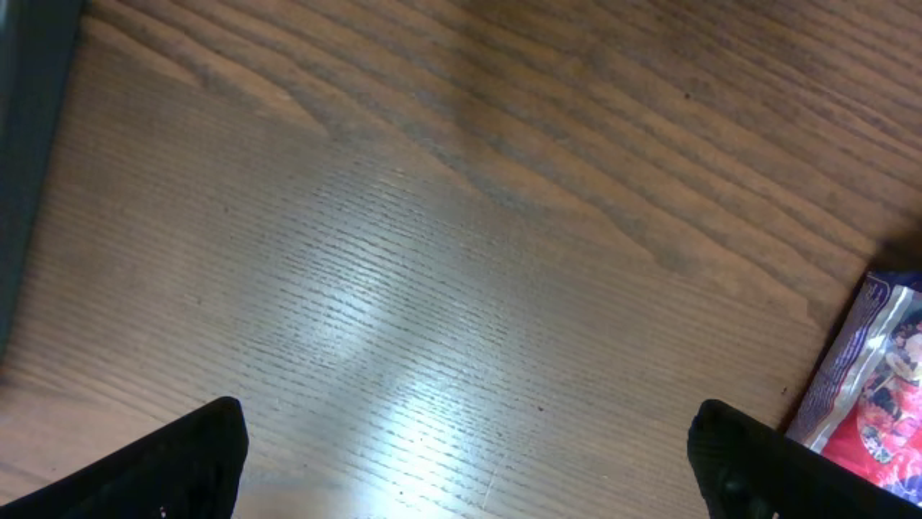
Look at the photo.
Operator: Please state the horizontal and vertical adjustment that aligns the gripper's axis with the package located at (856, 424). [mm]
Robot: You'd move 183 mm to the right and 90 mm down.
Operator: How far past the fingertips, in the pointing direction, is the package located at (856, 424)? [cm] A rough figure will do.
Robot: I'd say 9 cm.
